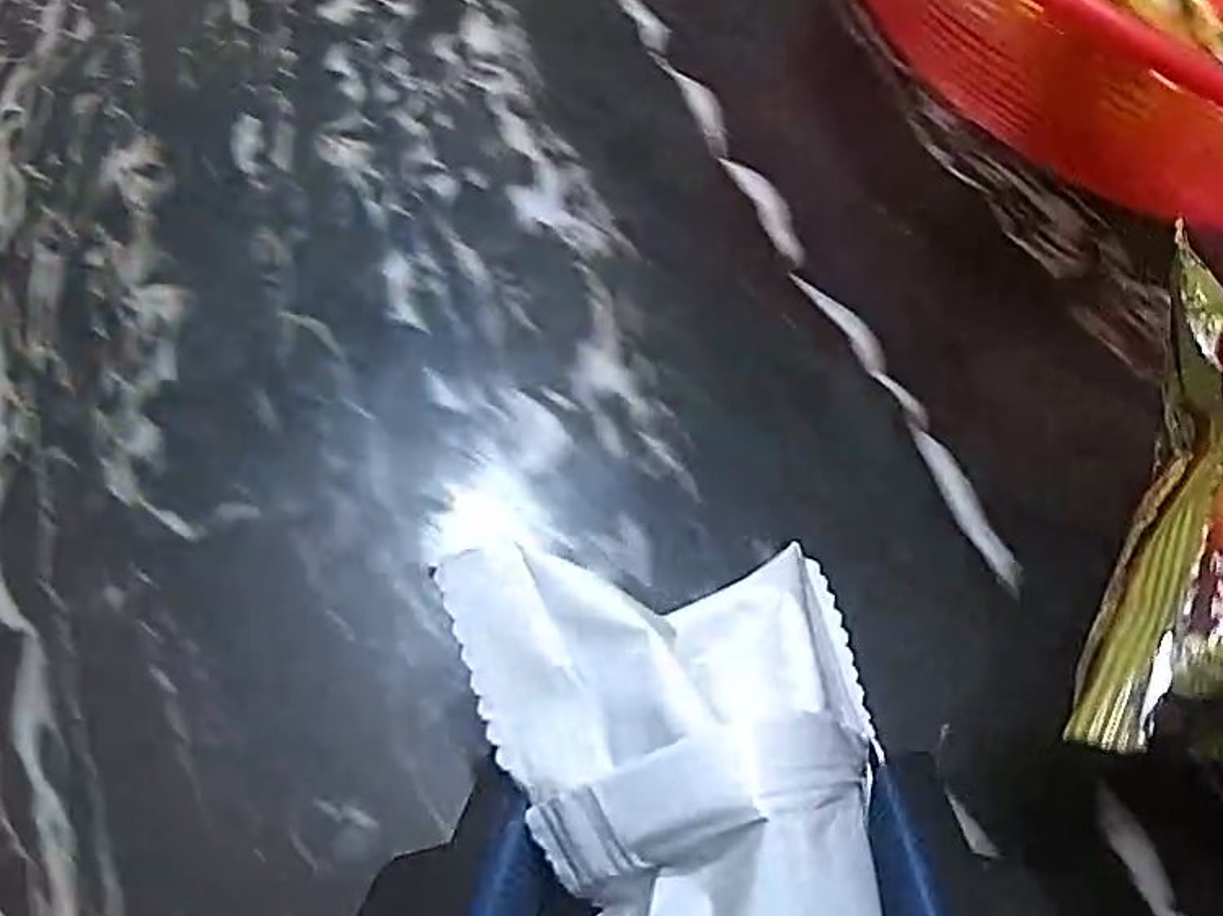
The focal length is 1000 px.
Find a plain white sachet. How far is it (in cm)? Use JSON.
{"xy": [690, 757], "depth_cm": 9.6}
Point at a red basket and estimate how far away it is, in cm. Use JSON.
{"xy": [1125, 110], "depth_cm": 15.8}
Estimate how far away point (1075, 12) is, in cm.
13.7
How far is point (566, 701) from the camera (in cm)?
10.3
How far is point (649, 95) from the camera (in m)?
0.194
